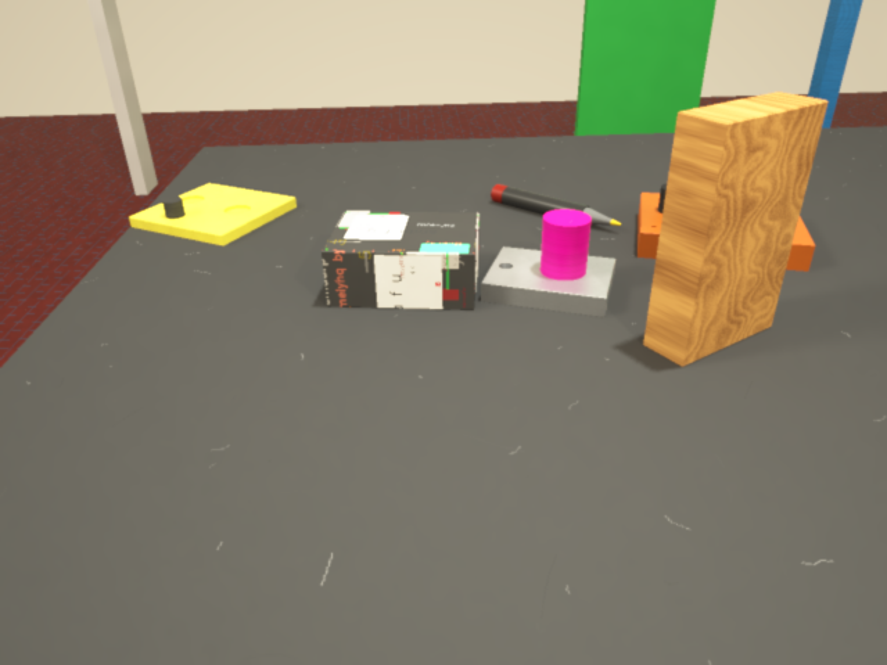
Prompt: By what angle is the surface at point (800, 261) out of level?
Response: approximately 90 degrees

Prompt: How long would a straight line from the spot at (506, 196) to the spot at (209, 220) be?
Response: approximately 10.8 in

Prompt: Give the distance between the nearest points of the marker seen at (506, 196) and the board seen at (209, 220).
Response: approximately 7.5 in

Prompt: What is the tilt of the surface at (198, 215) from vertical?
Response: approximately 90 degrees

